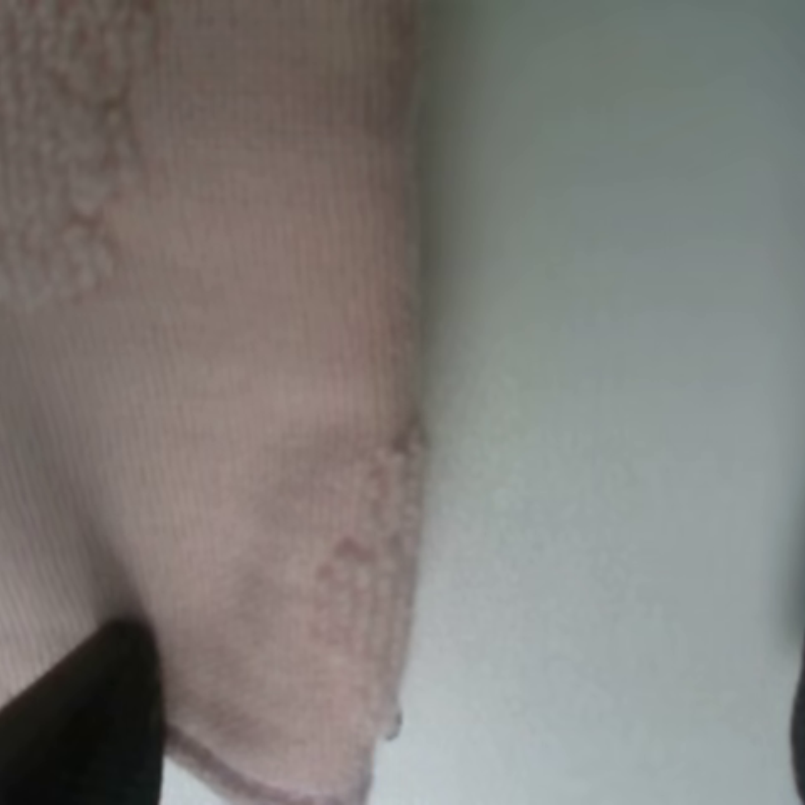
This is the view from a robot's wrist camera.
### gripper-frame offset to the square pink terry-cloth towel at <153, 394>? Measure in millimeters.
31 millimetres to the left, 39 millimetres up and 12 millimetres back.

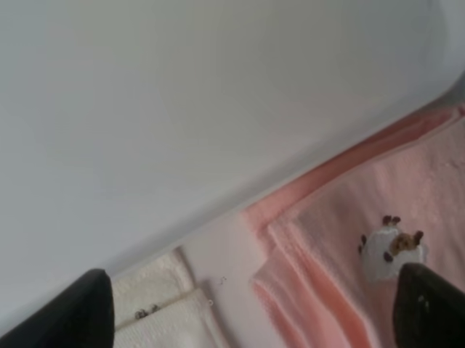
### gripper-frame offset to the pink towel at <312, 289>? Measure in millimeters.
36 millimetres to the right, 67 millimetres down and 84 millimetres forward.

